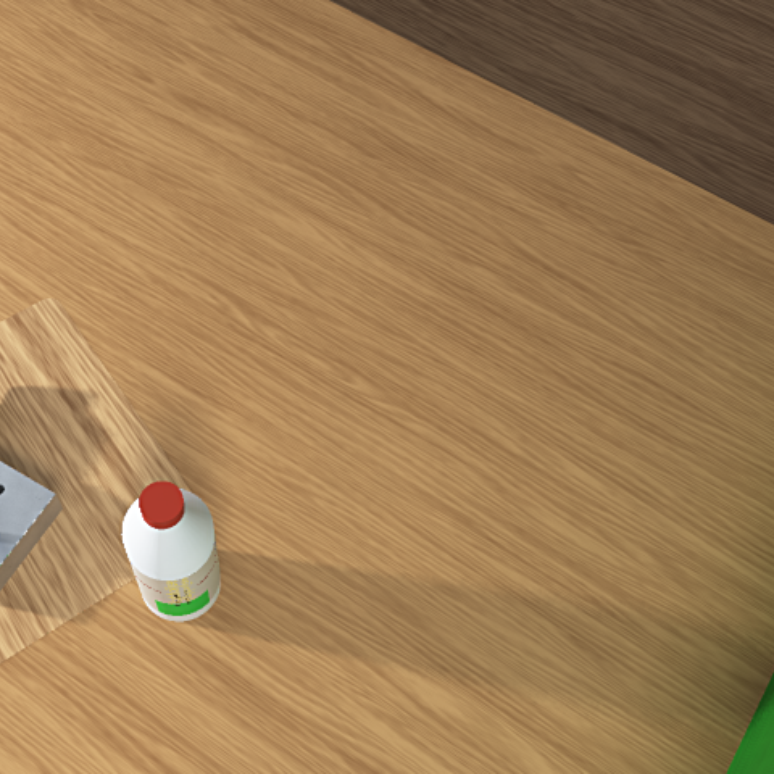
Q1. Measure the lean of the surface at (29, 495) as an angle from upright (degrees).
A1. 90 degrees

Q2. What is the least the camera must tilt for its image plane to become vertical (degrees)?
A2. 60 degrees

